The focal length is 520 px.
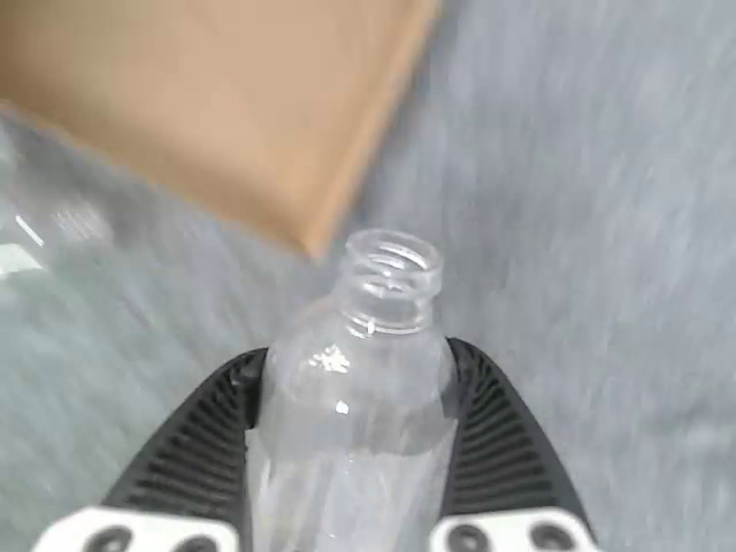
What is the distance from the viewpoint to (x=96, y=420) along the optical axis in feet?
0.748

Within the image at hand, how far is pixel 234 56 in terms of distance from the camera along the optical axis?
224 mm

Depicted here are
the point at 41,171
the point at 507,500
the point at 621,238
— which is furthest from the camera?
the point at 621,238

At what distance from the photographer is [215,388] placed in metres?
0.111

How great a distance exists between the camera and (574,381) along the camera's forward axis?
29.9 cm

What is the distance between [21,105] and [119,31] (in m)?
0.048

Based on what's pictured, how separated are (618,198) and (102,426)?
28.5cm

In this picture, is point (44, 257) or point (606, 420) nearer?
point (44, 257)

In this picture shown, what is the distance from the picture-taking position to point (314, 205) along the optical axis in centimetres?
24.1

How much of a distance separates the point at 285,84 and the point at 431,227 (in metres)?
0.096

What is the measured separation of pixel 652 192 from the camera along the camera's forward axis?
0.973 ft

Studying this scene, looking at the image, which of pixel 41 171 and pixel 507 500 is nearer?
pixel 507 500

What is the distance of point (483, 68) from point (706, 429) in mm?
262

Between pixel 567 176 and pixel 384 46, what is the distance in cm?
11.9

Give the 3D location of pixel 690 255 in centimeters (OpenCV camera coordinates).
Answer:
(18.5, -1.3, 30.8)

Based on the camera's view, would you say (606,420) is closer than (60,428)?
No

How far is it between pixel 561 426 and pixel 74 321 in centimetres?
25.7

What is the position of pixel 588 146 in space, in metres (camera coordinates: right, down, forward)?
(0.114, -0.071, 0.281)

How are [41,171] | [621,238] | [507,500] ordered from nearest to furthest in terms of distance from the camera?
1. [507,500]
2. [41,171]
3. [621,238]

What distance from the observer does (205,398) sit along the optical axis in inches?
4.18

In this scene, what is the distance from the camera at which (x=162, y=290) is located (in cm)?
22.9

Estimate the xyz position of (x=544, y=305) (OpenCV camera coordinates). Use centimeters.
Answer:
(9.2, 1.5, 28.6)

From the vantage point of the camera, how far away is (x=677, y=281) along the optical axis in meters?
0.308
